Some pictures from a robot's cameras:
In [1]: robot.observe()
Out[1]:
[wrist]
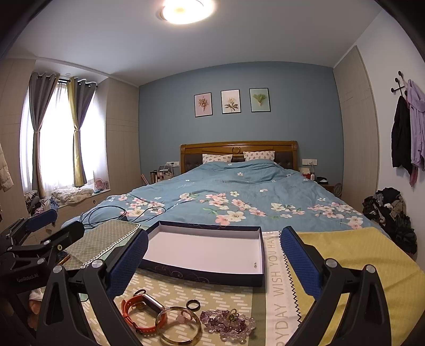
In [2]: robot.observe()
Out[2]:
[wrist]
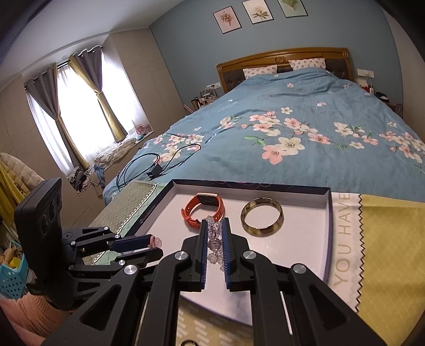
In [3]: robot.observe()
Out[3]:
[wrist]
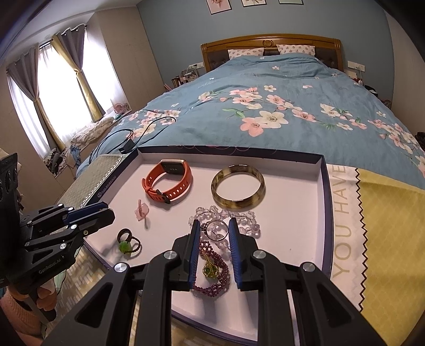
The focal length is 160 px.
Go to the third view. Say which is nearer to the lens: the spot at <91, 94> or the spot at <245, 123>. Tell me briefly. The spot at <245, 123>, I think.
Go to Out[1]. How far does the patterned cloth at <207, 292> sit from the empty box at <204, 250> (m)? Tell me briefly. Roughly 0.14 metres.
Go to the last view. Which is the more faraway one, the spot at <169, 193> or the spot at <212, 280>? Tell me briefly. The spot at <169, 193> sits farther back.
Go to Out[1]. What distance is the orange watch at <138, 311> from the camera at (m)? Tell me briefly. Depth: 0.18 metres.
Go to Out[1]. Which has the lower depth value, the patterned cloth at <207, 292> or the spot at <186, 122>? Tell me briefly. The patterned cloth at <207, 292> is in front.
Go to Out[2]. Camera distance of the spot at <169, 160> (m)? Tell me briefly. It's about 0.78 metres away.
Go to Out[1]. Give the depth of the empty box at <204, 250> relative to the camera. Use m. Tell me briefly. About 0.37 metres.
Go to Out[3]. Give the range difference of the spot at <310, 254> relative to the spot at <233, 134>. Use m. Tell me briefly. Just about -0.28 metres.
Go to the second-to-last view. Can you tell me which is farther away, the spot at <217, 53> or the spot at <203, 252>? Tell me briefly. Farther: the spot at <217, 53>
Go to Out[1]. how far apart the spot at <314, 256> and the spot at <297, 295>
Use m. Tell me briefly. About 0.21 metres apart.
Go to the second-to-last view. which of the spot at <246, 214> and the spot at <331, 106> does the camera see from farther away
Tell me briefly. The spot at <331, 106>.
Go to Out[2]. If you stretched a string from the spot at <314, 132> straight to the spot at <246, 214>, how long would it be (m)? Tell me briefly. Around 0.50 metres, point to point.
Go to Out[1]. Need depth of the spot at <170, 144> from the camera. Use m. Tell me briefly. 2.71 metres, roughly.
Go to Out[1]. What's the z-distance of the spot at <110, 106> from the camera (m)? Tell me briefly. I'd say 2.06 metres.
